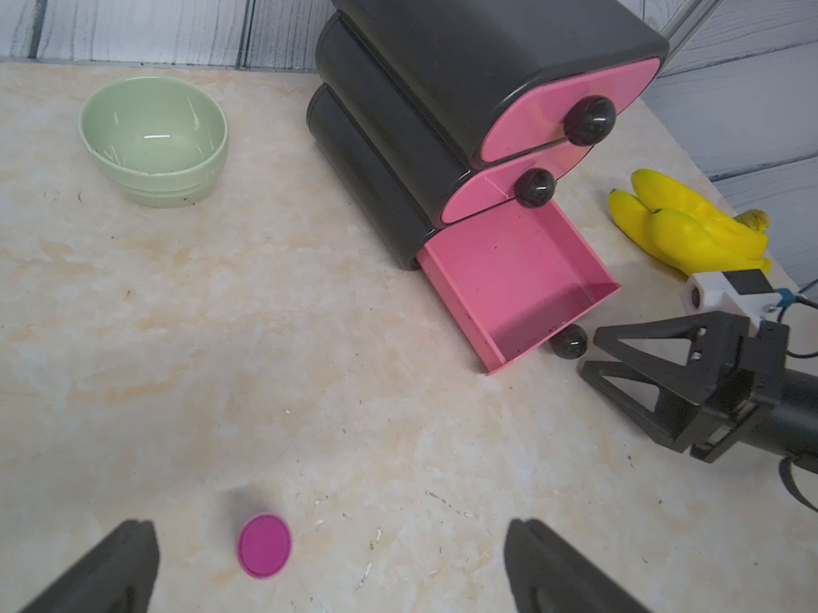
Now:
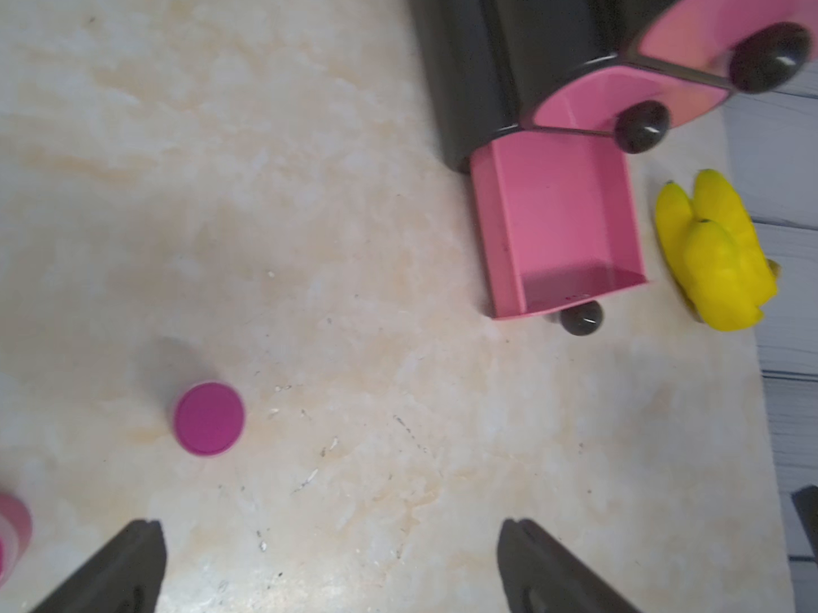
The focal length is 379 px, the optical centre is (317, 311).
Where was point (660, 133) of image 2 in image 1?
[549, 187]
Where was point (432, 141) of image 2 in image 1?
[383, 257]
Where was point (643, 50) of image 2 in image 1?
[486, 160]
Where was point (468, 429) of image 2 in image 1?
[501, 481]
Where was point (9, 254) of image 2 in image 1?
[108, 469]
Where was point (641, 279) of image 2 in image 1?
[614, 286]
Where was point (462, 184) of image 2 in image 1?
[420, 277]
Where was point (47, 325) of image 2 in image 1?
[140, 511]
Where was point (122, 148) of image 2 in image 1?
[163, 365]
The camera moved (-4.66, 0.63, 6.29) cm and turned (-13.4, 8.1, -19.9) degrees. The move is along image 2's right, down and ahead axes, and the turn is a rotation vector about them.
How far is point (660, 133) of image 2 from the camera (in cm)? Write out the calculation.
Match in image 1: (549, 187)
Lens distortion: small, but non-square pixels can throw off triangulation
Depth ≈ 24.1 cm
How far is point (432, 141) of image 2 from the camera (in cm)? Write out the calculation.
Match in image 1: (383, 257)
Lens distortion: small, but non-square pixels can throw off triangulation
Depth ≈ 29.1 cm
